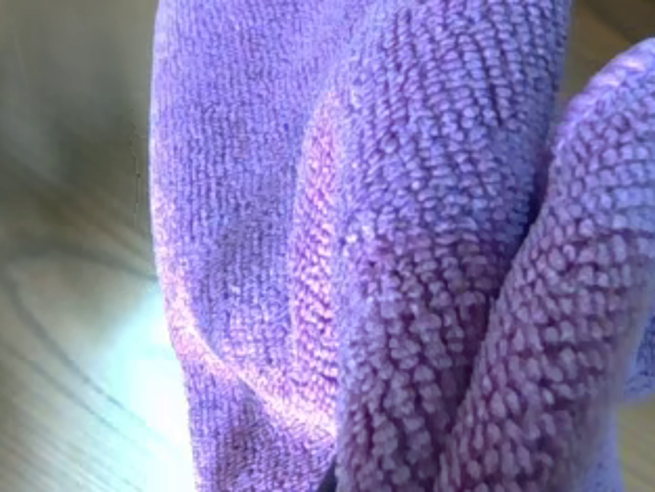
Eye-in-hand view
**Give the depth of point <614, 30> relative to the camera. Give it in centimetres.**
Roughly 25.5 cm.

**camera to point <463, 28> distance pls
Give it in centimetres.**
It's roughly 9.0 cm from the lens.

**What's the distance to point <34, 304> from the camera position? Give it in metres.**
0.371 m.

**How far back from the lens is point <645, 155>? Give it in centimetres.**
It's roughly 7.6 cm from the lens.

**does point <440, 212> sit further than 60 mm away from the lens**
yep

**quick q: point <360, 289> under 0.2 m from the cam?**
yep

